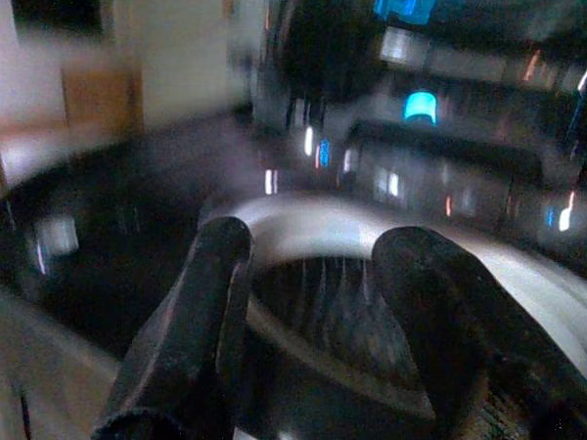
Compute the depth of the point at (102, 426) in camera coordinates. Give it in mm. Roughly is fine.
58
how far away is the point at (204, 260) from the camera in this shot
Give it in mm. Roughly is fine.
77
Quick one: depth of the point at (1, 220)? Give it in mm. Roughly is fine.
252
